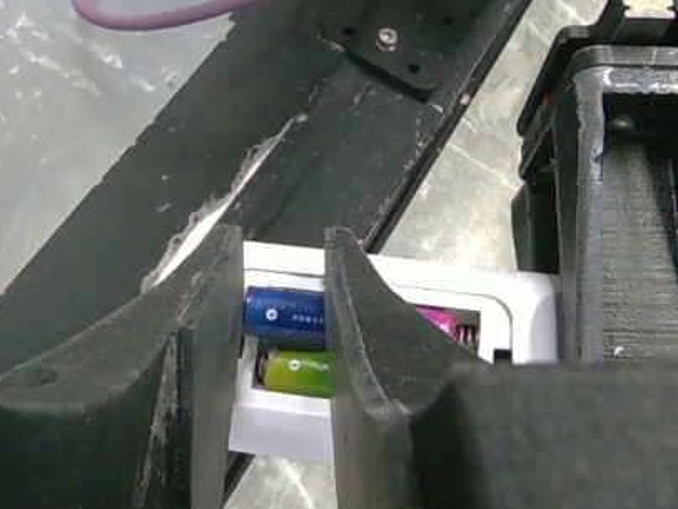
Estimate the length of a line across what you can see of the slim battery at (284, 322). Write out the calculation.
True size ≈ 1.1 cm
Endpoints: (283, 342), (288, 289)
Apparent size = √((288 - 283)² + (342 - 289)²) = 53 px
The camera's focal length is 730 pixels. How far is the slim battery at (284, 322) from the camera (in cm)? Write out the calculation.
Depth = focal length × true size / apparent size = 730 × 1.1 / 53 = 15.2 cm
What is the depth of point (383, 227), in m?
0.346
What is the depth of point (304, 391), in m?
0.146
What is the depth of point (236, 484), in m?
0.285
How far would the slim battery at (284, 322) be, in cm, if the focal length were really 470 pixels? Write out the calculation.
Depth = focal length × true size / apparent size = 470 × 1.1 / 53 = 9.8 cm
